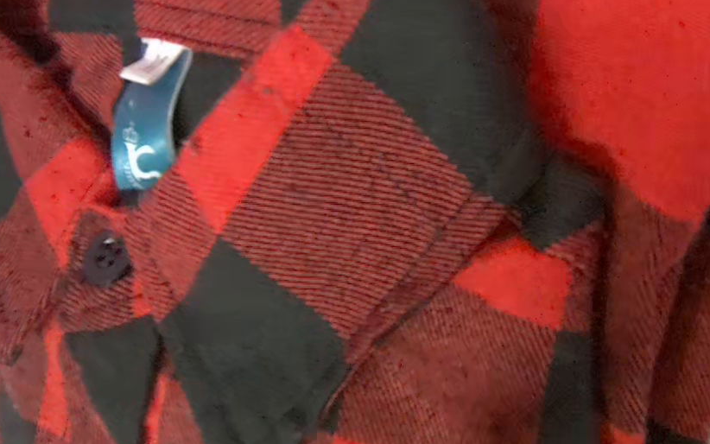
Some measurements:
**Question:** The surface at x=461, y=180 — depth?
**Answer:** Approximately 3.8 inches.

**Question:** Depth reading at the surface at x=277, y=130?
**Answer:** Maybe 4.5 inches.

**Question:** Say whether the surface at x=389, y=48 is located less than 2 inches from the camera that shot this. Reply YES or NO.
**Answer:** NO

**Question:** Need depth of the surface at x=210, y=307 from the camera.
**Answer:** 5.1 inches from the camera.

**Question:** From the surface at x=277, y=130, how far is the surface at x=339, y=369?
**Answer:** 1.7 inches or so.

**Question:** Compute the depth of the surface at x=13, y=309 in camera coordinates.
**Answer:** Close to 7.4 inches.

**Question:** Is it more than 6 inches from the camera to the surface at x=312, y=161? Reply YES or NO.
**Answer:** NO

